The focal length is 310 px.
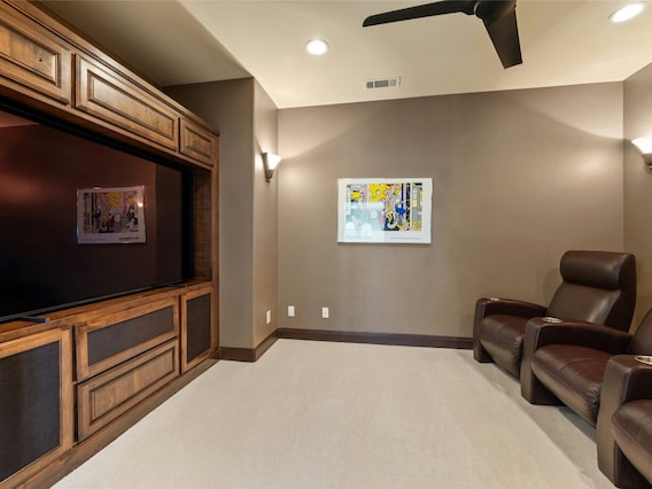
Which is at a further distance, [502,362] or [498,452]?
[502,362]

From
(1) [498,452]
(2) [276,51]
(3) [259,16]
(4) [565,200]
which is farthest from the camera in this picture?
(4) [565,200]

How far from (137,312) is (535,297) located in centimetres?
371

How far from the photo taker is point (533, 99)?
3.31m

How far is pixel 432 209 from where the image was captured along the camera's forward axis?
3497 millimetres

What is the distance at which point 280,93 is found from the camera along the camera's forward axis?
3396 millimetres

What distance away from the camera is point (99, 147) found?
204 cm

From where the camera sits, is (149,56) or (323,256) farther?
(323,256)

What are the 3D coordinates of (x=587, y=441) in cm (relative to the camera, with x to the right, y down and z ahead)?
(156, 118, 188)

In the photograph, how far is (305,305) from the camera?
373 cm

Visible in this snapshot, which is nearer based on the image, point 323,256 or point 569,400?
point 569,400

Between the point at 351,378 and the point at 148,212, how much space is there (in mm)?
2144

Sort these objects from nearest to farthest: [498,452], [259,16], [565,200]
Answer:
1. [498,452]
2. [259,16]
3. [565,200]

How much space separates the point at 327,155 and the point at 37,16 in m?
2.61

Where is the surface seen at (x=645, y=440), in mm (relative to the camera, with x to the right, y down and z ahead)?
(1351, 828, 1330)

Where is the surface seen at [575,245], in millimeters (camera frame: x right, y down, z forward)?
(2588, 7, 3264)

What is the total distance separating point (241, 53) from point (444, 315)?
3246mm

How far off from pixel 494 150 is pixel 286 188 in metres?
2.34

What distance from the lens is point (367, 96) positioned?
11.4ft

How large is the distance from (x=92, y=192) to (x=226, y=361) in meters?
1.90

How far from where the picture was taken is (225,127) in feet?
10.2

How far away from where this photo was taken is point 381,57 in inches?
107

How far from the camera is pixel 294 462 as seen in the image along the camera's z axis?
1692mm
